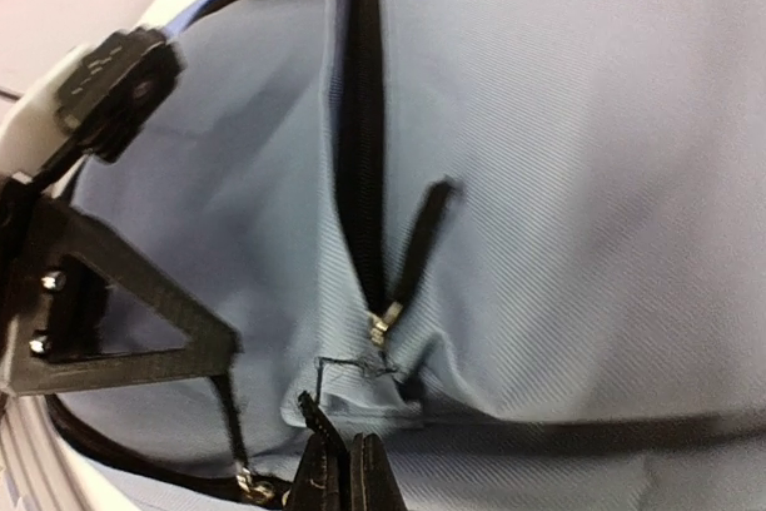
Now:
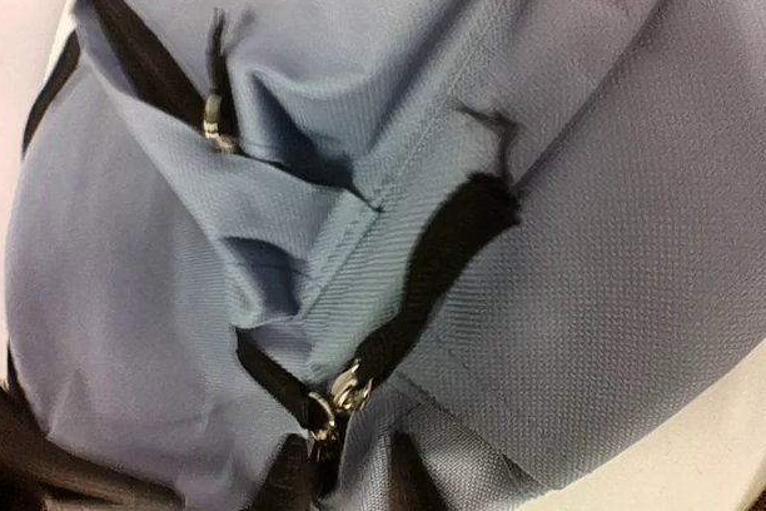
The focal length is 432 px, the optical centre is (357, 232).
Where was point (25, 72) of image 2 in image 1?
out of view
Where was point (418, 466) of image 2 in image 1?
on the gripper
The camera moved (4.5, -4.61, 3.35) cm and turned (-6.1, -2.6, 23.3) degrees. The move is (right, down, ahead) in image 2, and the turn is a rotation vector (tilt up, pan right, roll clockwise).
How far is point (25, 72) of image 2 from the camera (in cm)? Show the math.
In image 1: out of view, so can't triangulate
Depth ≈ 44.9 cm
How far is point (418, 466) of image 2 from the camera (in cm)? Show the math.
In image 1: it moves with the camera, so can't triangulate
Depth ≈ 7.5 cm
